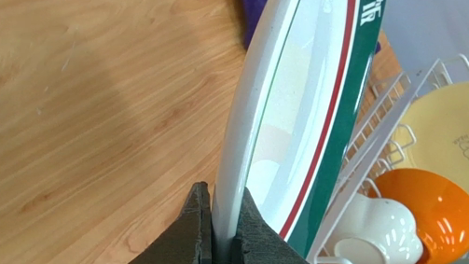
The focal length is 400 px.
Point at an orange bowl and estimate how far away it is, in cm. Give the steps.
Position in the image: (444, 209)
Opposite edges: (413, 169), (458, 258)
Size in the image = √((458 − 413)² + (258 − 169)²) = 100 px
Physical size ≈ 9.9 cm
Distance from the camera = focal length × physical size ÷ size in the image = 400 × 9.9 ÷ 100 = 39.6 cm
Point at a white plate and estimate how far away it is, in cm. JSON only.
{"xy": [317, 33], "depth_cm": 19.1}
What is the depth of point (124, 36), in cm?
37.5
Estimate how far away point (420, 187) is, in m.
0.393
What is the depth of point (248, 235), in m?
0.093
